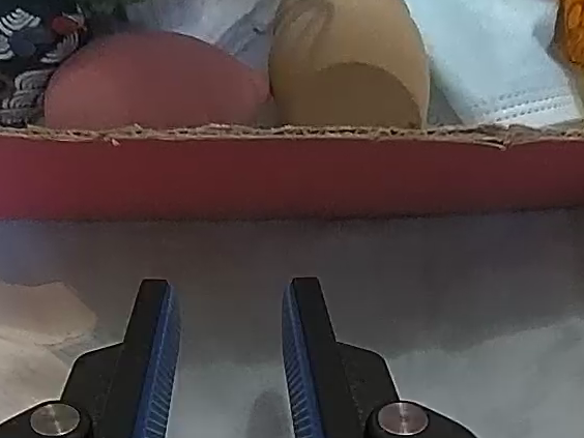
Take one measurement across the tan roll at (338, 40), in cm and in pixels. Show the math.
Real size ~ 3.7 cm
Edge pixels: (272, 40), (423, 42)
Apparent size = sqrt((423 - 272)**2 + (42 - 40)**2) = 151 px
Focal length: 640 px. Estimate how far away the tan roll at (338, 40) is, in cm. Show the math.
Distance from the camera = focal length * real size / apparent size = 640 * 3.7 / 151 = 15.7 cm
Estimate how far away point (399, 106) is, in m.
0.147
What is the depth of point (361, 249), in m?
0.159
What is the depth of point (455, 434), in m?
0.074
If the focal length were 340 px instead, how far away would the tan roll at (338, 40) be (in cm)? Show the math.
Distance from the camera = focal length * real size / apparent size = 340 * 3.7 / 151 = 8.3 cm
